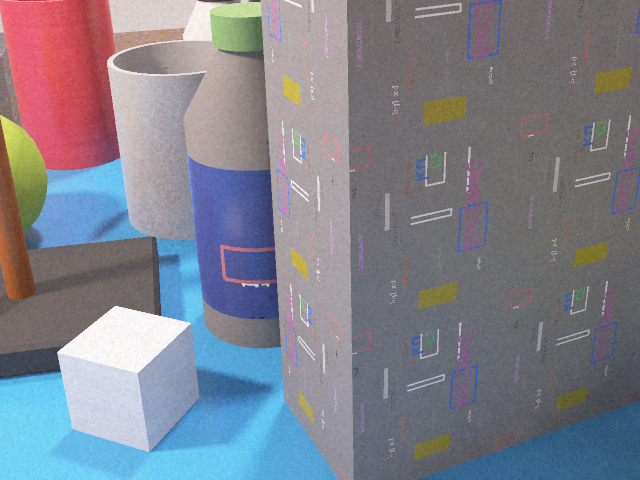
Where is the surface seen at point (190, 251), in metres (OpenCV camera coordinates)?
(-0.070, 0.006, 0.457)

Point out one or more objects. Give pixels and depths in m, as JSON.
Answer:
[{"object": "mug", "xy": [63, 78], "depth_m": 0.544}]

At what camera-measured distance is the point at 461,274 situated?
26.4 cm

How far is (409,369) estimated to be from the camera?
0.890 feet

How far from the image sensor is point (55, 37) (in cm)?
53.2

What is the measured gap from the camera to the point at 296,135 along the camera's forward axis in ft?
0.86

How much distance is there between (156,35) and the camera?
4685 mm

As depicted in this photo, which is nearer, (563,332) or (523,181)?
(523,181)

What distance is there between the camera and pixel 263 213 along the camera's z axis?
1.124 ft

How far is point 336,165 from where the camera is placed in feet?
0.79

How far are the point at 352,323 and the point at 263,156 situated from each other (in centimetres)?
10.2

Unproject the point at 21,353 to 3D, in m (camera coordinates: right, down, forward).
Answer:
(-0.124, 0.047, 0.351)

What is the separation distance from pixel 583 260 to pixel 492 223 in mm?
44

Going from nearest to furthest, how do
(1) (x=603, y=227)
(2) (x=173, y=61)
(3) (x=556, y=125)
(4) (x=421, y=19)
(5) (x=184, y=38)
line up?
(4) (x=421, y=19) < (3) (x=556, y=125) < (1) (x=603, y=227) < (2) (x=173, y=61) < (5) (x=184, y=38)

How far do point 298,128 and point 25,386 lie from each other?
0.17m

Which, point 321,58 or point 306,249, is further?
point 306,249

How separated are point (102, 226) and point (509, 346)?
0.28m

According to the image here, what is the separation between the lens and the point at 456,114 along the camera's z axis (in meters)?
0.24
